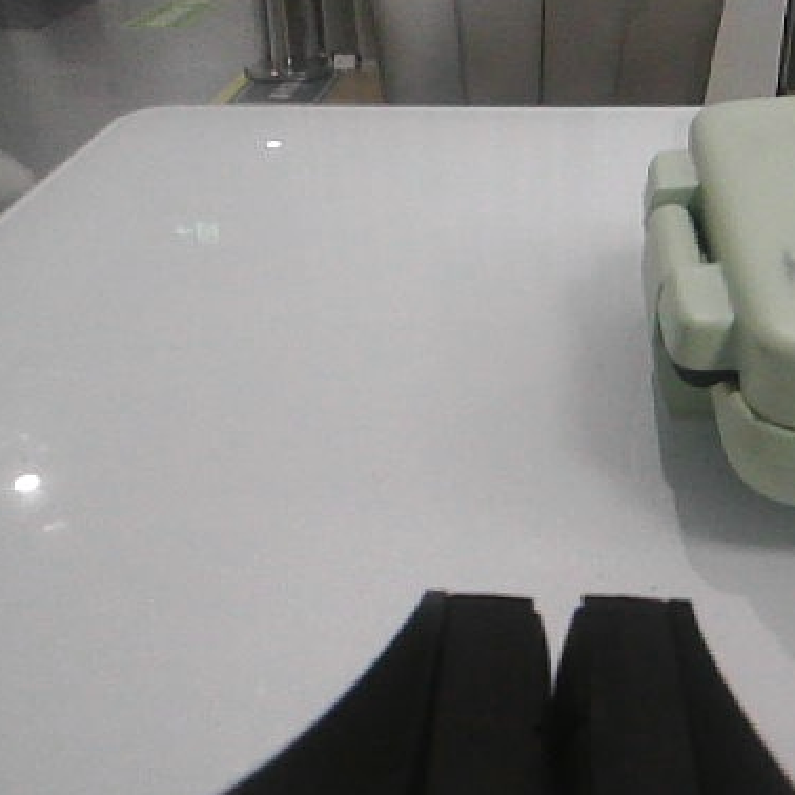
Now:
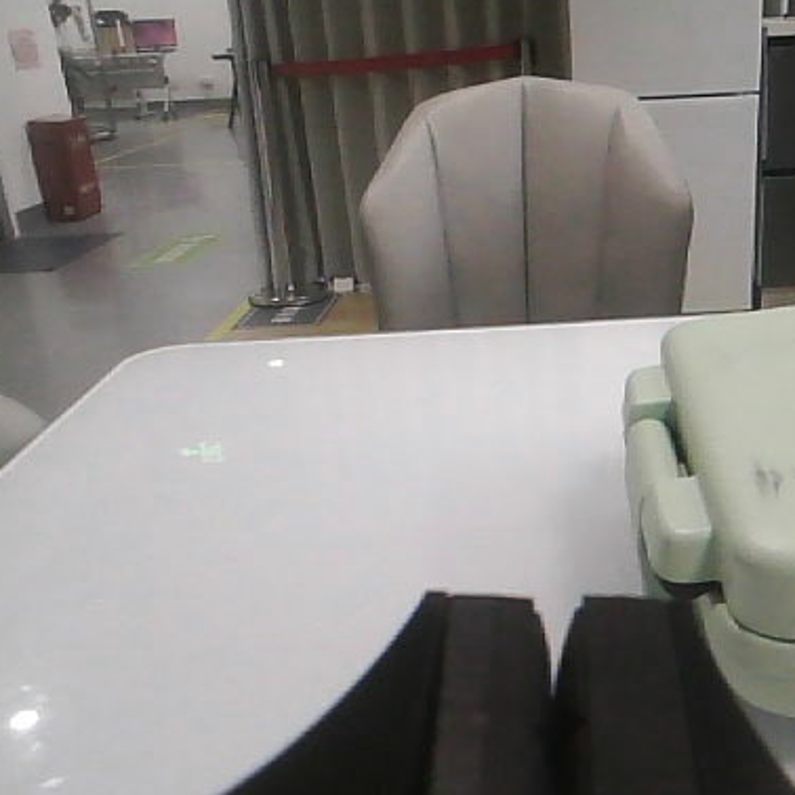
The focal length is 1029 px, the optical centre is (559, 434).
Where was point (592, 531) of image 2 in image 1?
[603, 321]
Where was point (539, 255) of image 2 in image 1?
[556, 36]
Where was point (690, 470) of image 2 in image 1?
[713, 258]
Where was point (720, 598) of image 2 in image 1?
[736, 387]
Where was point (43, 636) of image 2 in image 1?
[44, 393]
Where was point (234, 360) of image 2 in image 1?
[233, 126]
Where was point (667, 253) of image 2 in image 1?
[693, 40]
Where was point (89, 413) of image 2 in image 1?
[83, 173]
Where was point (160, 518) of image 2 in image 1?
[160, 284]
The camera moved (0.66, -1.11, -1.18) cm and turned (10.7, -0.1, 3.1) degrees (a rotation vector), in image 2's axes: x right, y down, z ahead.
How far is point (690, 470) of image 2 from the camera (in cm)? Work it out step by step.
In image 1: (713, 258)
Lens distortion: small
With the camera's turn undone = (713, 258) rotated by (-10.7, 0.1, -3.1) degrees = (708, 444)
Disparity in y = 444 − 470 = -26 px
Pixels from centre = 444 − 434 = 10 px
Depth = (focal length × move down − pixels from centre × move ahead) / disparity = (1029 × (-1.11) − 10 × (-1.18)) / (-26) = (-1142.19 − (-11.8)) / (-26) = -1130.39 / (-26) = 43.5 cm
